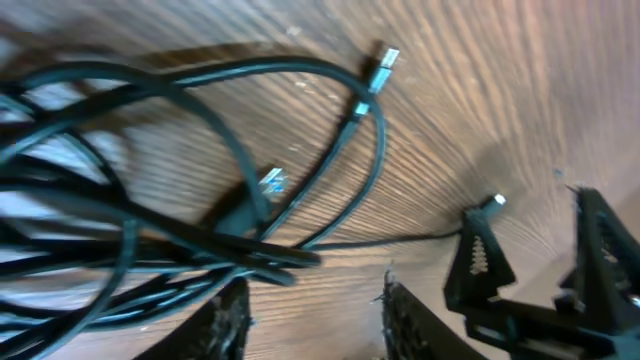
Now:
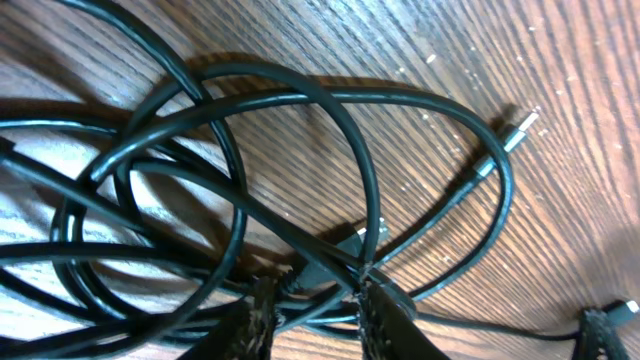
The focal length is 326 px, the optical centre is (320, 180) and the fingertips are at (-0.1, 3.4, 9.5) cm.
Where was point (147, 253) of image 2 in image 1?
[43, 263]
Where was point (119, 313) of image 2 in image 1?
[32, 320]
